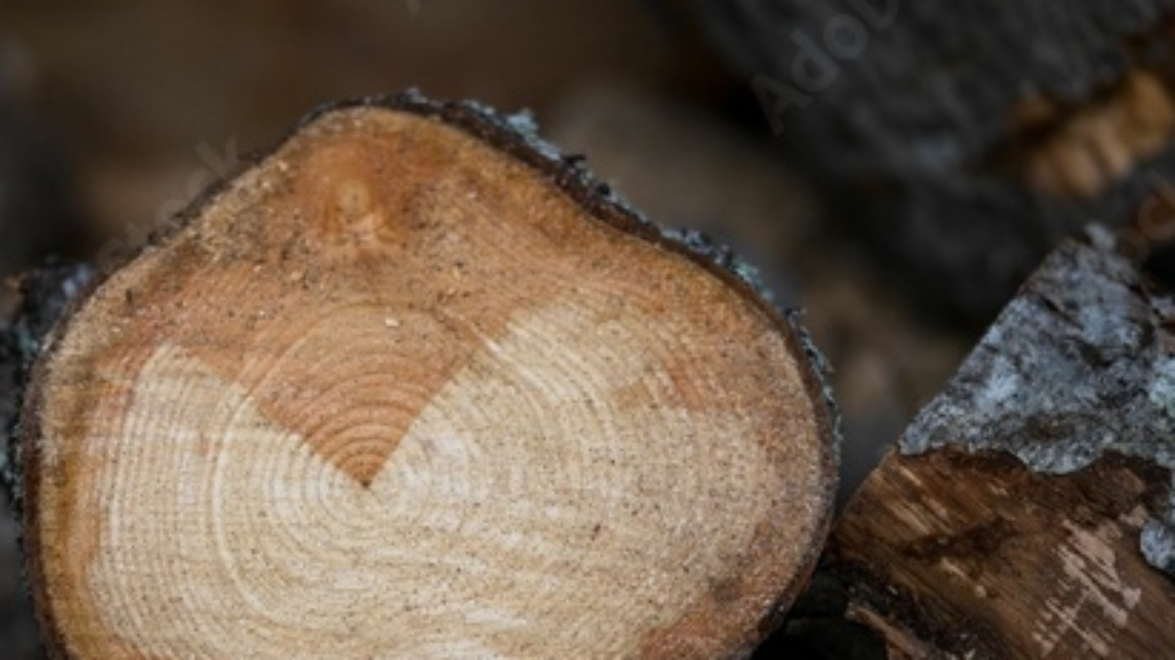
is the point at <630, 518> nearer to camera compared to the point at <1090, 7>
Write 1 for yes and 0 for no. 1
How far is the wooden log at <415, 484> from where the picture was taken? 0.430 m
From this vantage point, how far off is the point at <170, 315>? 0.439 m
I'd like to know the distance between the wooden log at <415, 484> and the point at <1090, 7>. 0.190 m
